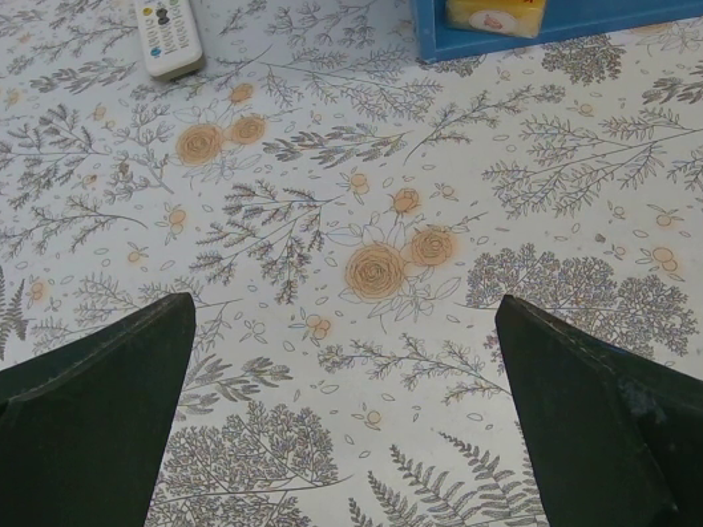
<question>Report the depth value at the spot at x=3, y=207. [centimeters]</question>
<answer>Approximately 42.2 cm</answer>
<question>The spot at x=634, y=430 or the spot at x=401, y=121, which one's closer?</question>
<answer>The spot at x=634, y=430</answer>
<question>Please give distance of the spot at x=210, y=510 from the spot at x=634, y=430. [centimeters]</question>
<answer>Approximately 28.5 cm</answer>
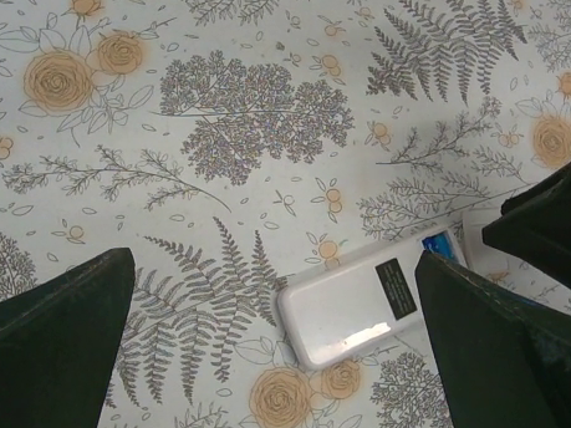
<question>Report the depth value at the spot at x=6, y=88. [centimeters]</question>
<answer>Approximately 28.2 cm</answer>
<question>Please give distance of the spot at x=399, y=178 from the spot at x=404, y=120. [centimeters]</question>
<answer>Approximately 4.4 cm</answer>
